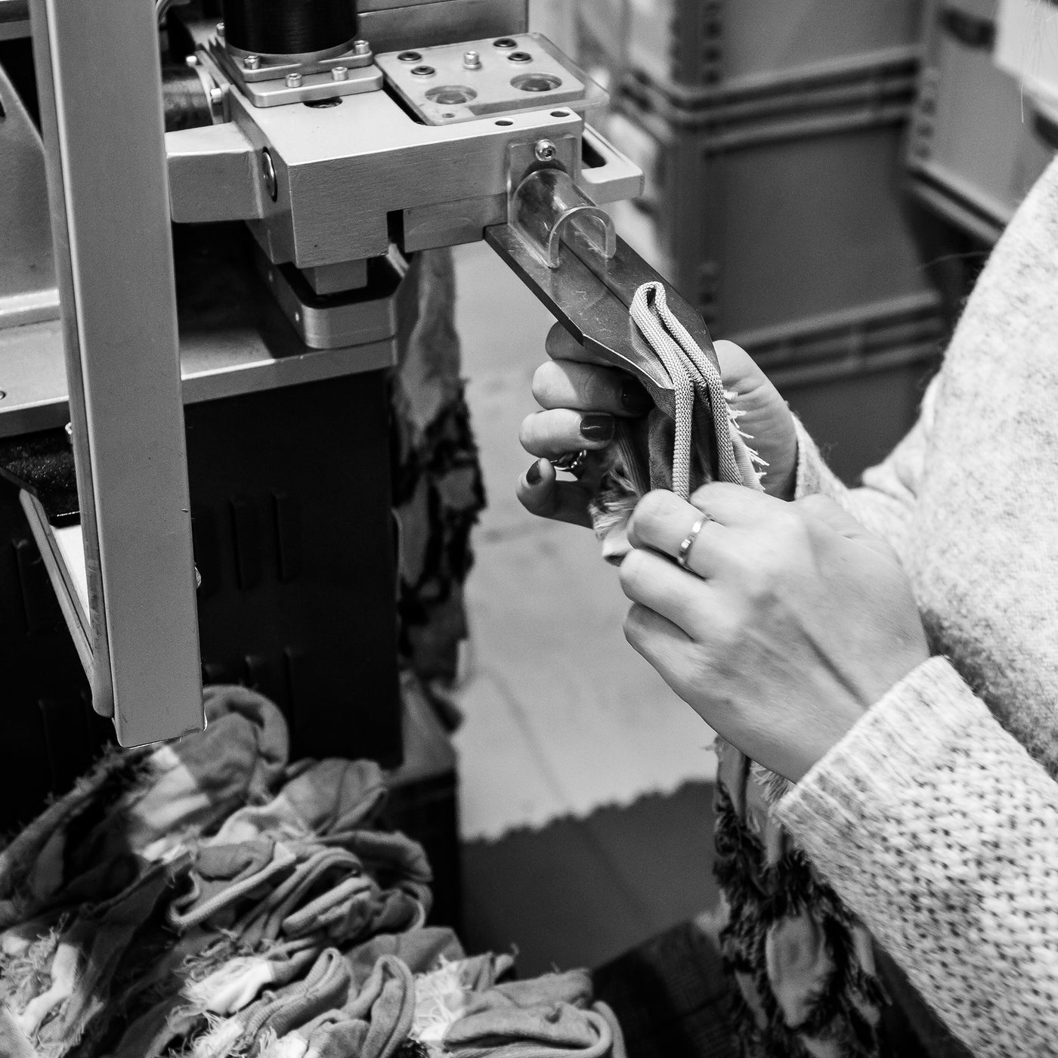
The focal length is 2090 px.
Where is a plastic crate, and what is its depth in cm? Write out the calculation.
Position in the image: (779, 208)
Edge pixels: (620, 211), (909, 227)
Size in pixels = √((909 - 620)² + (227 - 211)²) = 289 px
True size ≈ 27.0 cm
Distance = focal length · true size / size in pixels = 2090 · 27.0 / 289 = 195.3 cm
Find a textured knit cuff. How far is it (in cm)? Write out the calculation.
Position in the image: (880, 756)
Edge pixels: (795, 837), (962, 680)
Size in pixels = √((962 - 795)² + (837 - 680)²) = 229 px
True size ≈ 8.8 cm
Distance = focal length · true size / size in pixels = 2090 · 8.8 / 229 = 80.3 cm
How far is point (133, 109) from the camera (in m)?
0.695
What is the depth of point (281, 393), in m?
0.937
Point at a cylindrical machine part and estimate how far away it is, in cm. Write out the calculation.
Position in the image: (185, 98)
Edge pixels: (174, 66), (193, 127)
Size in pixels = √((193 - 174)² + (127 - 66)²) = 64 px
True size ≈ 2.7 cm
Distance = focal length · true size / size in pixels = 2090 · 2.7 / 64 = 88.2 cm
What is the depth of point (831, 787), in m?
0.804
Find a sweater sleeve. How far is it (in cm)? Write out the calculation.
Position in the image: (878, 481)
Edge pixels: (796, 497), (925, 457)
Size in pixels = √((925 - 796)² + (497 - 457)²) = 135 px
True size ≈ 6.9 cm
Distance = focal length · true size / size in pixels = 2090 · 6.9 / 135 = 106.8 cm
